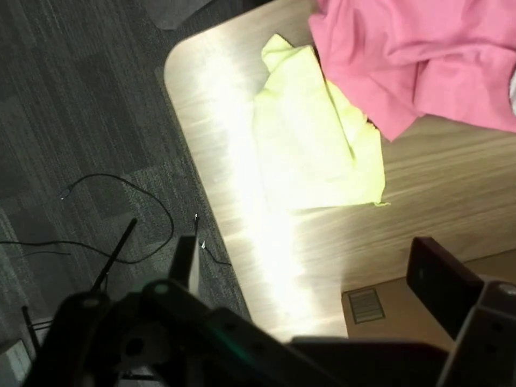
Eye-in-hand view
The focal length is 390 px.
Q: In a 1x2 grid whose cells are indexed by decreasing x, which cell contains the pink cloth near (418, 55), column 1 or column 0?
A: column 0
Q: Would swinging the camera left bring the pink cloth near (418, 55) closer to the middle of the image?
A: no
